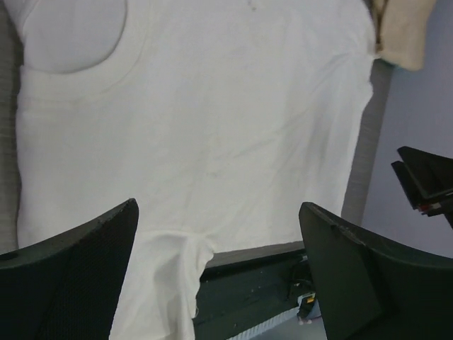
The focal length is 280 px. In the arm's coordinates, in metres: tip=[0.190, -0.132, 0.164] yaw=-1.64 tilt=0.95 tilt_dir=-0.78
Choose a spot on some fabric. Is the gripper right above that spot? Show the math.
Fabric: pixel (217, 117)
Spot straight below the gripper: (110, 164)
Error right in the picture ≈ 0.134 m
Error up in the picture ≈ 0.042 m
Picture right, in the arm's axes = (cos(yaw), sin(yaw)) = (cos(-1.64), sin(-1.64)) = (-0.069, -0.998)
Picture up, in the arm's axes = (-sin(yaw), cos(yaw)) = (0.998, -0.069)
Move = error right × picture right + error up × picture up = 0.134 × (-0.069, -0.998) + 0.042 × (0.998, -0.069) = (0.033, -0.137) m
Target = tip + move = (0.190, -0.132) + (0.033, -0.137) = (0.223, -0.269) m
Distance to move = √(0.033² + (-0.137)²) = 0.141 m
Lined up (within 0.02 m)? 0.141 ≥ 0.02, so no
